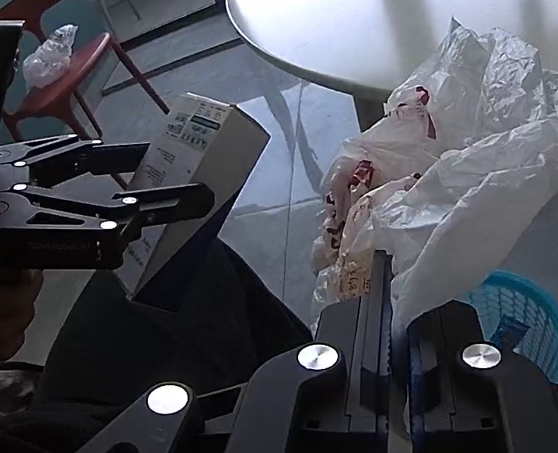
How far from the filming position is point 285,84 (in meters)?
1.65

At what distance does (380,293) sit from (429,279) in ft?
0.04

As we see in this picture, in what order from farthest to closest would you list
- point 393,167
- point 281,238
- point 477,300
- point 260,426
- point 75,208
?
1. point 281,238
2. point 477,300
3. point 75,208
4. point 393,167
5. point 260,426

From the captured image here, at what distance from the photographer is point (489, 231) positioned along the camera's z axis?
0.322 feet

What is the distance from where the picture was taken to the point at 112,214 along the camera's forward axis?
215mm

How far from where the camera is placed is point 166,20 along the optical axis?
8.048 feet

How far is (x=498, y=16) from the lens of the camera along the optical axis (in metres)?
0.26

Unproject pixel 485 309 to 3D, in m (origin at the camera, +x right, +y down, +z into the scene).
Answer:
(0.325, 0.143, 0.720)

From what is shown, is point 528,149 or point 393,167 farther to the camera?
point 393,167

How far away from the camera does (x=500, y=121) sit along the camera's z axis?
0.401 feet

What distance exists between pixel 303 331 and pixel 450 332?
668 mm

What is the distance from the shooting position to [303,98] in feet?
5.07

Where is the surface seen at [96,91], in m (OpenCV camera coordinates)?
(-0.967, -0.642, 2.291)

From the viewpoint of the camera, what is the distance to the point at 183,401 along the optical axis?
0.256 feet

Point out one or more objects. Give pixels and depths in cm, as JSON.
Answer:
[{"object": "blue trash basket", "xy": [532, 333], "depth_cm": 67.6}, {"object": "red chair", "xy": [70, 82], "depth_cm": 138.4}]

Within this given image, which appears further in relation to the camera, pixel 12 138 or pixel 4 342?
pixel 12 138

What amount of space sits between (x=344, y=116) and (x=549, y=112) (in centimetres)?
133.7

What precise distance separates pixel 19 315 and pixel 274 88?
59.93 inches
